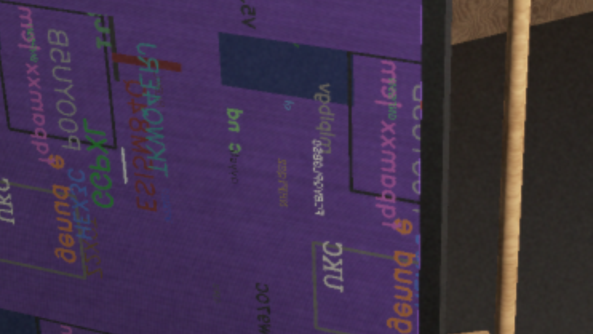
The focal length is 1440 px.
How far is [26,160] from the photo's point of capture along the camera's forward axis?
2.070 feet

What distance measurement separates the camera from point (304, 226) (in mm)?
587

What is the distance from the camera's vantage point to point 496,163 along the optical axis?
1.07 m

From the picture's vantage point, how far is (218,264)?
615mm

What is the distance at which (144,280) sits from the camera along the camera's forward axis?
636mm

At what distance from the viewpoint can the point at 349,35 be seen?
21.16 inches
